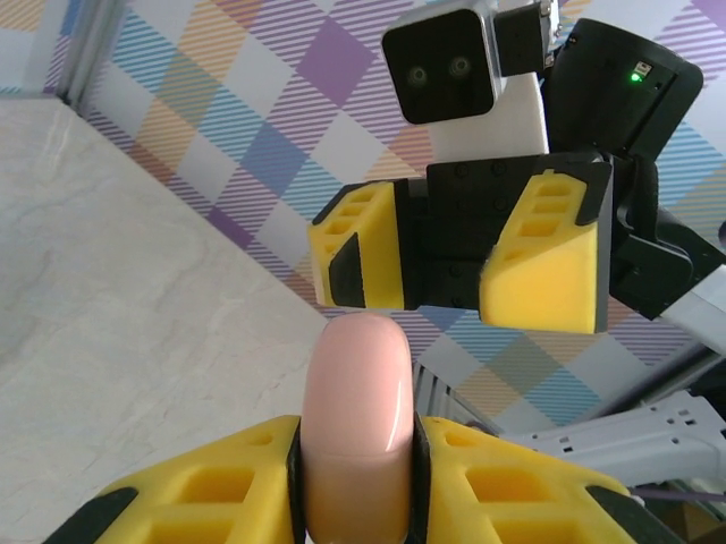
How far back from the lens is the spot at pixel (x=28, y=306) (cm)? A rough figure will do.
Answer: 42 cm
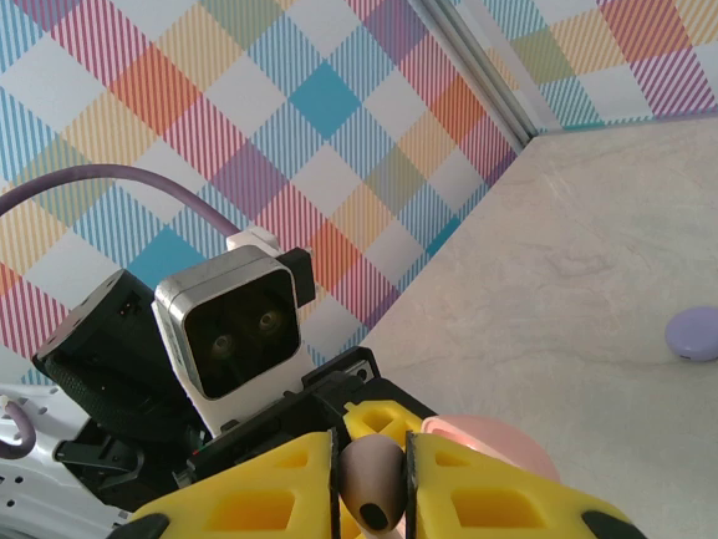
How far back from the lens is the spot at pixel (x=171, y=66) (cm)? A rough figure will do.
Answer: 68 cm
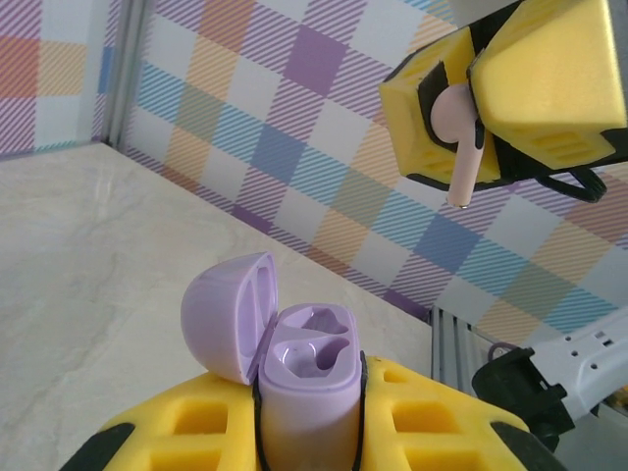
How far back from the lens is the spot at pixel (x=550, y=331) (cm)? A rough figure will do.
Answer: 69 cm
